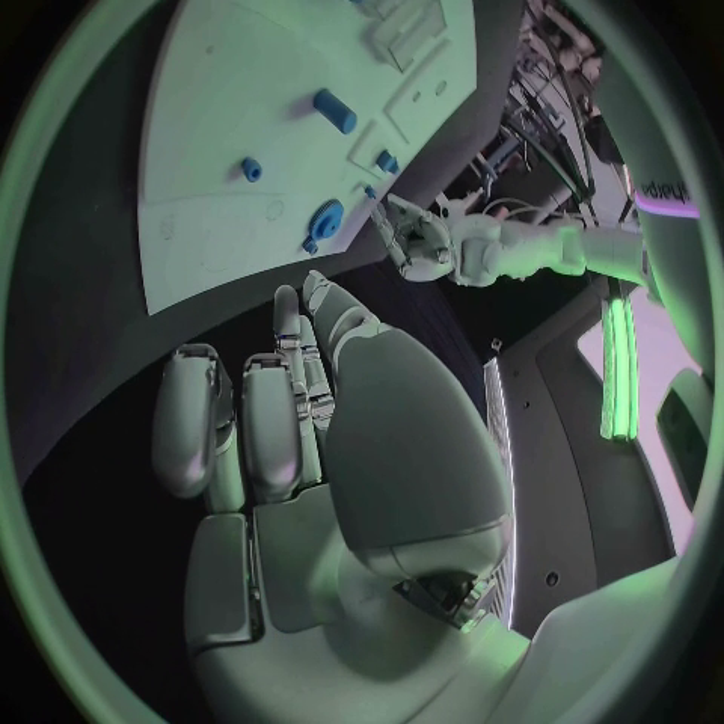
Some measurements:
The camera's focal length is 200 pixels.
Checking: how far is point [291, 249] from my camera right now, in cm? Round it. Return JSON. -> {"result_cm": 28}
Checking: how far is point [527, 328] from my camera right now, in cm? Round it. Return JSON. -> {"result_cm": 237}
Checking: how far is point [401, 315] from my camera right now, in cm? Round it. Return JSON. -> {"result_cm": 139}
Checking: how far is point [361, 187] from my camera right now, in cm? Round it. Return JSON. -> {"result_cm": 28}
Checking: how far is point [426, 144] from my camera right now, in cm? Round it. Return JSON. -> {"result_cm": 28}
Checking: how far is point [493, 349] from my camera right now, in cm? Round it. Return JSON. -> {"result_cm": 270}
